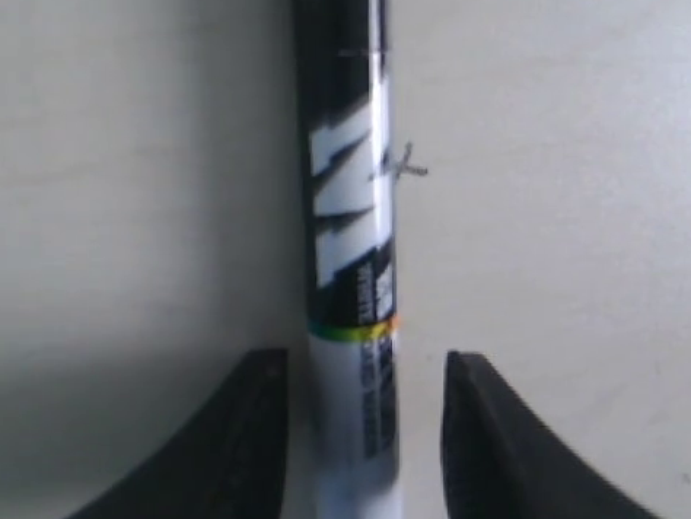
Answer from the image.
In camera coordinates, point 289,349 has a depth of 0.125 metres.
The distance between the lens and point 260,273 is 0.119 metres.
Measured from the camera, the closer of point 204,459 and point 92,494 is point 204,459.
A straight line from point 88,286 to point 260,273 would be 0.026 metres long.
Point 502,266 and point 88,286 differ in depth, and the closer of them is point 88,286.
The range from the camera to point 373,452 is 0.118 metres.
